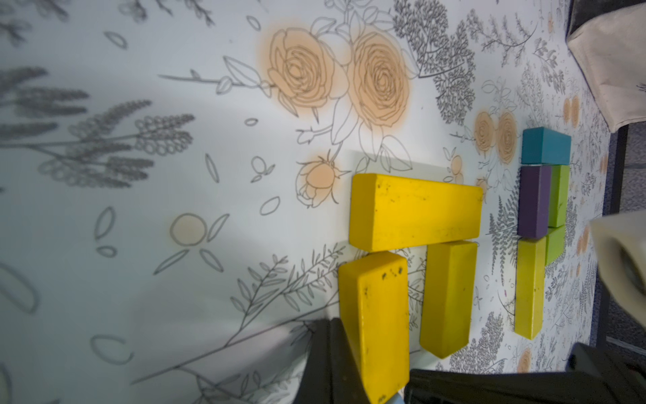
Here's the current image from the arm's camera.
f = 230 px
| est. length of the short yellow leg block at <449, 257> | 2.4 inches |
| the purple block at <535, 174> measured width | 1.0 inches |
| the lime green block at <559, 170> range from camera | 9.0 inches |
